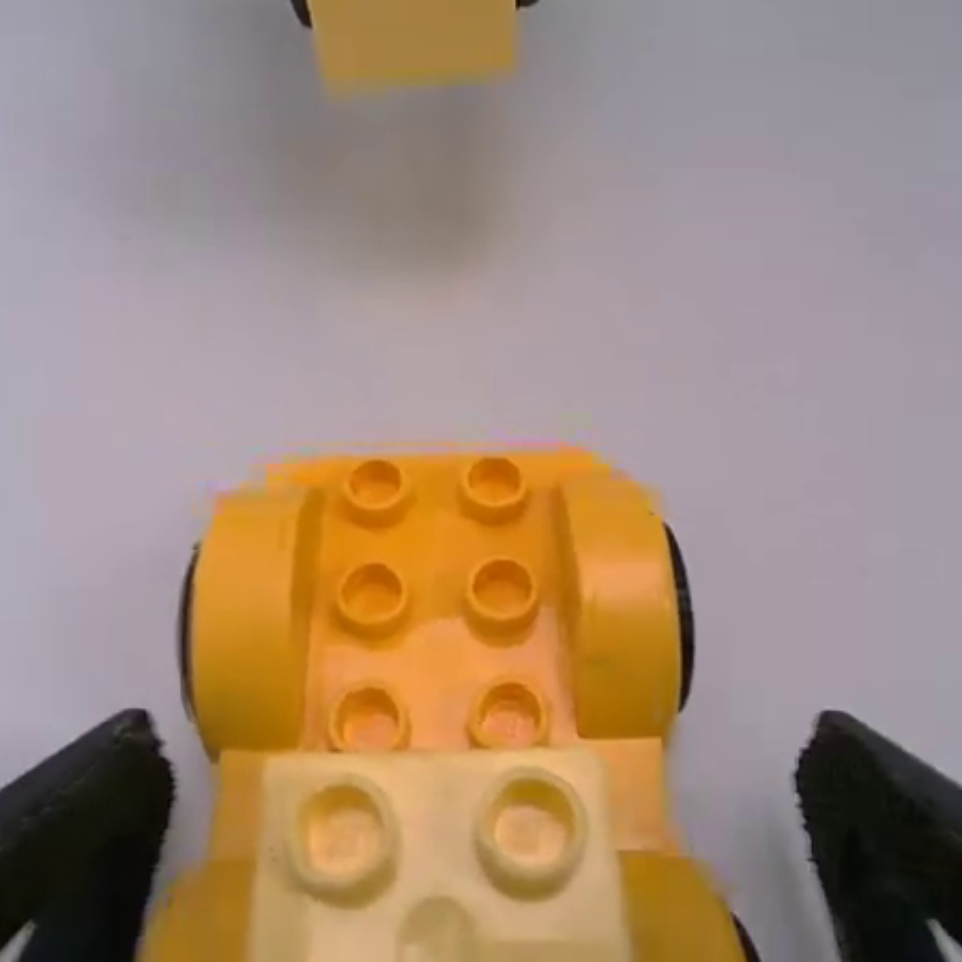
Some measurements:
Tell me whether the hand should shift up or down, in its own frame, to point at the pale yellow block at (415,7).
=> Shift up.
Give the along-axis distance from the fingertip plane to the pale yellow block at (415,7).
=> About 0.07 metres along the axis.
